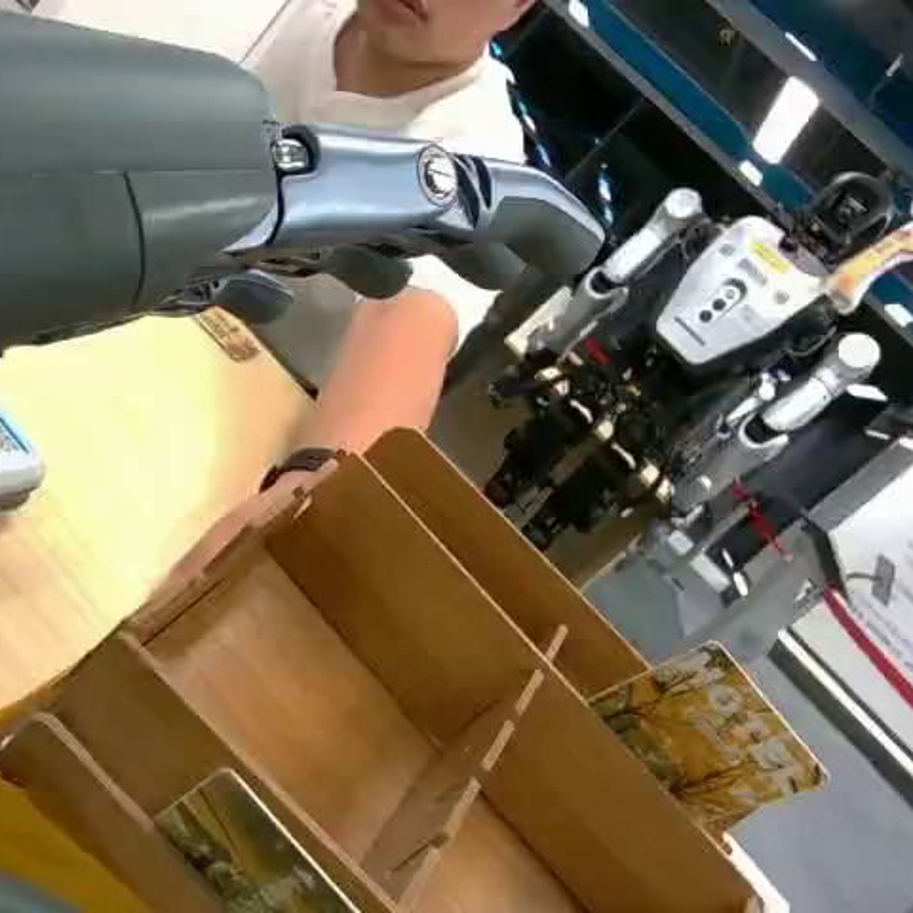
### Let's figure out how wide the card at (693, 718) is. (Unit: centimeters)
5.3 cm

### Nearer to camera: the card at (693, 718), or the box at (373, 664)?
the card

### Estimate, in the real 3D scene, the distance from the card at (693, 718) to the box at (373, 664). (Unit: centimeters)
10.8 cm

